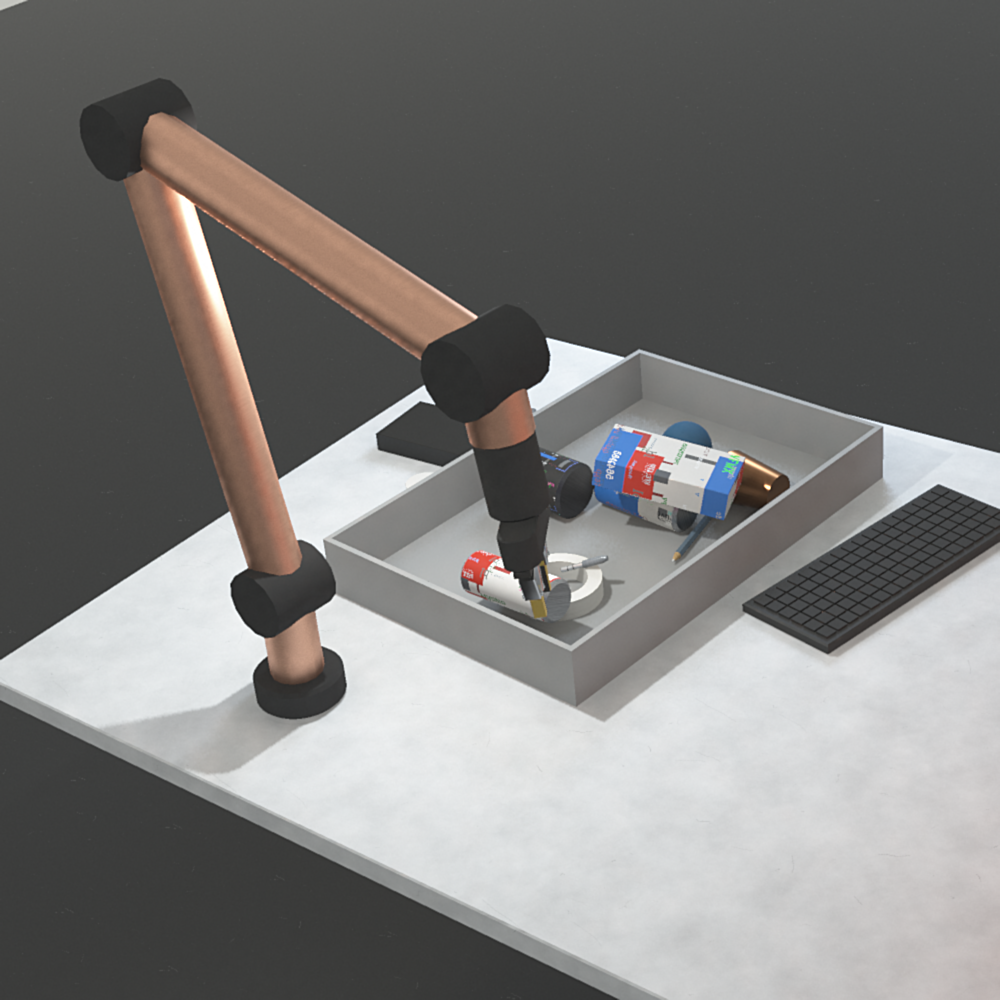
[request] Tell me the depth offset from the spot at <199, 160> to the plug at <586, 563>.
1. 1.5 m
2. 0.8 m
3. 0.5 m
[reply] 3.
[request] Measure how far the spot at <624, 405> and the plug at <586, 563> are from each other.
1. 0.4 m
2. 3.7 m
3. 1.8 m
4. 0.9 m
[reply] 1.
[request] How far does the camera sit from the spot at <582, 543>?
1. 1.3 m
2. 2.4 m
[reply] 2.
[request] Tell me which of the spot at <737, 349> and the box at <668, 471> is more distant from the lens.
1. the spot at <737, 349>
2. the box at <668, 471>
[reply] 1.
